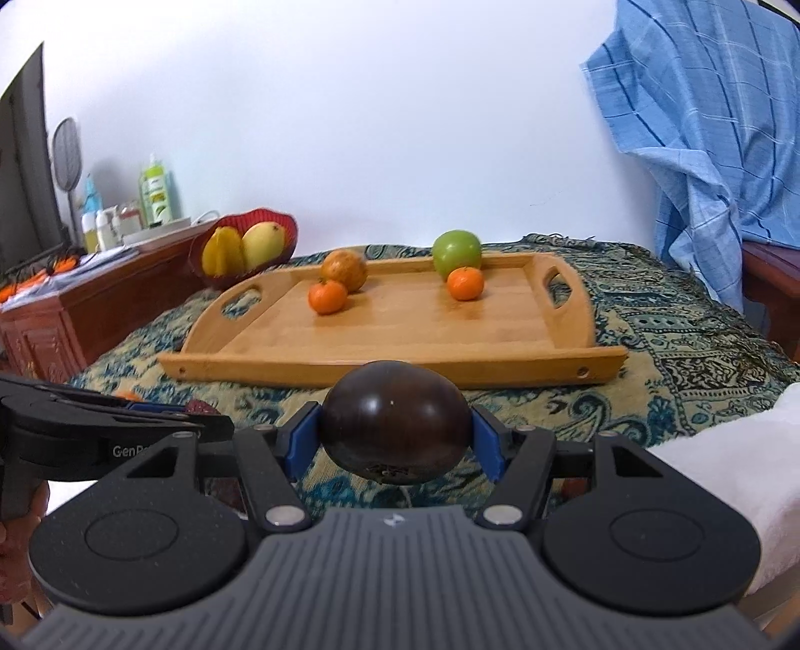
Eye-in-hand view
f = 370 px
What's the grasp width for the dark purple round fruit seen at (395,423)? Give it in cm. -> around 5.2 centimeters
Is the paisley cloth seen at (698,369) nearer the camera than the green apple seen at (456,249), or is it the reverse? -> the paisley cloth
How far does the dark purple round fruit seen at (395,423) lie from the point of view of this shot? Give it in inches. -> around 4.4 inches
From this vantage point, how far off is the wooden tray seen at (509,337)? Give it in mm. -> around 289 millimeters
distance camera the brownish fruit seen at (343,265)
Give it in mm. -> around 409 millimeters
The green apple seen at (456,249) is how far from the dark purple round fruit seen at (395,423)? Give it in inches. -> around 12.3 inches
